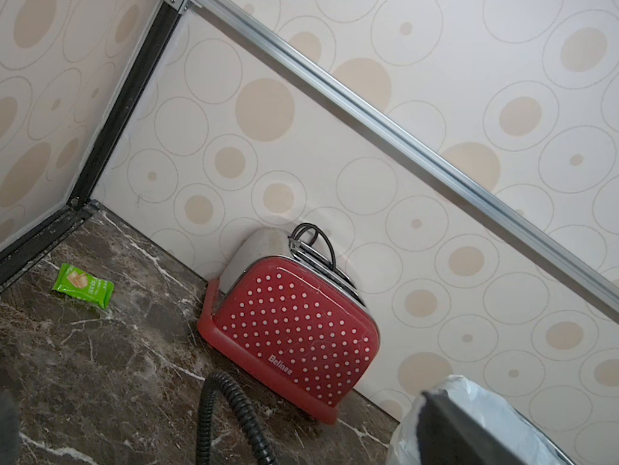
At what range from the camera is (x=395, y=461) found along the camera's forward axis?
0.40m

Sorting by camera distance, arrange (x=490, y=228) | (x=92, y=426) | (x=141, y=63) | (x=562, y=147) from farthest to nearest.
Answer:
(x=490, y=228) > (x=562, y=147) > (x=141, y=63) > (x=92, y=426)

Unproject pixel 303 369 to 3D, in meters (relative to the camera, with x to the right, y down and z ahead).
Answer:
(-0.018, 0.202, 0.682)

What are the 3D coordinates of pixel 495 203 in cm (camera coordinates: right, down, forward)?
(29.4, -4.9, 75.3)

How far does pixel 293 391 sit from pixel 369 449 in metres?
0.19

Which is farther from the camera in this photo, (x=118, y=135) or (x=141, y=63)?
(x=118, y=135)

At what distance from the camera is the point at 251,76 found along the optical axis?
0.68 m

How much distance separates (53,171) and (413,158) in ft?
1.96

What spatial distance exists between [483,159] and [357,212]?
218mm

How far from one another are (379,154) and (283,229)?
0.22 meters

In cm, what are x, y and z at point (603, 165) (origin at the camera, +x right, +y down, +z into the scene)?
(45.2, -10.7, 76.2)

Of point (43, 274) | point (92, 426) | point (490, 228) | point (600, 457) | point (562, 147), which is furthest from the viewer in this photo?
point (600, 457)

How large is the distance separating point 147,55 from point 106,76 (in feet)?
0.30

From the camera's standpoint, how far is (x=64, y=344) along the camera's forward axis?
0.47 m

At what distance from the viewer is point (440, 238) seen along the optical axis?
2.661ft

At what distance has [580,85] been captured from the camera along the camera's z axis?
71.0 cm

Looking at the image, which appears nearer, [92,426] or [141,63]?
[92,426]

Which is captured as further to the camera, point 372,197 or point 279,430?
point 372,197

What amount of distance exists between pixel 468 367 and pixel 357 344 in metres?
0.34

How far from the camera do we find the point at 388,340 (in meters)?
0.90

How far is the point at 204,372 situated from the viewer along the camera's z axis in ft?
2.03

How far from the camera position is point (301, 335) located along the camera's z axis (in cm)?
66.3

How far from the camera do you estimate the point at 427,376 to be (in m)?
0.93
